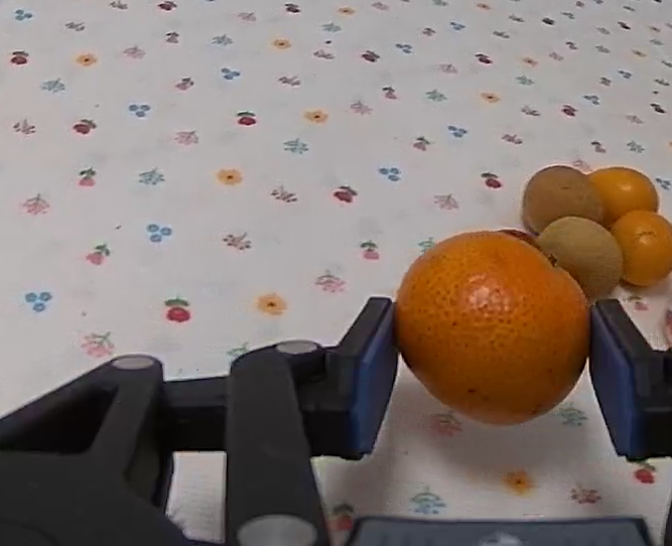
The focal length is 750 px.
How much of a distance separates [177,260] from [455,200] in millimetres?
98

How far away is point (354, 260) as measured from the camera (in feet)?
0.735

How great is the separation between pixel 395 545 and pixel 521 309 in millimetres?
78

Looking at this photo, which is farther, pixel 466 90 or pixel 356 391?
pixel 466 90

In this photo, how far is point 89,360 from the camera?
0.595ft

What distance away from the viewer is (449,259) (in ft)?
0.475

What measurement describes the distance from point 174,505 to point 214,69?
0.171 metres

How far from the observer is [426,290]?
14.4cm

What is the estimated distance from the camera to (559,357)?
0.449 feet

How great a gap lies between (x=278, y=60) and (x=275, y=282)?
0.374 feet

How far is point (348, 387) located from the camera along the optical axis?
0.113 meters

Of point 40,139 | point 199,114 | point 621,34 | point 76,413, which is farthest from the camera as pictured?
point 621,34

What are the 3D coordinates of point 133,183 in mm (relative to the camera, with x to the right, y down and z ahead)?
(-63, -25, 225)

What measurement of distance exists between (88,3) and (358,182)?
0.468 ft

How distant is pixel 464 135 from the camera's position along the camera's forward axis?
0.280m

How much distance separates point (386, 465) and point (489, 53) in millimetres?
218

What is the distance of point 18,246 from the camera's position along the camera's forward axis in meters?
0.199

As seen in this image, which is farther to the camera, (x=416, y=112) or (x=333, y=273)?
(x=416, y=112)

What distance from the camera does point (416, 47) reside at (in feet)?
1.040

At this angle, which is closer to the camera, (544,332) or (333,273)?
(544,332)

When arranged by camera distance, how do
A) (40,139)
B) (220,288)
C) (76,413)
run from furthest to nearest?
1. (40,139)
2. (220,288)
3. (76,413)

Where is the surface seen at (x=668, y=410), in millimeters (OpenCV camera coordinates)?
(46, 21, 100)

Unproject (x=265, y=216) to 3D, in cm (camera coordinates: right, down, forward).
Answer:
(-2.2, -1.7, 22.9)
